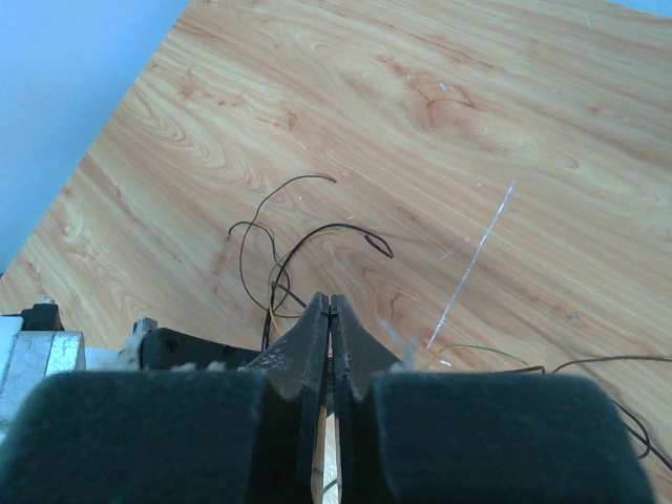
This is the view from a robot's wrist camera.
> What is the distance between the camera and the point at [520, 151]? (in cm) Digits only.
36.7
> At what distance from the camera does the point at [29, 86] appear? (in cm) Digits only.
54.8
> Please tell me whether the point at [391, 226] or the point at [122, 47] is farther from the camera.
point at [122, 47]
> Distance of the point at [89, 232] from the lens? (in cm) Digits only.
56.2
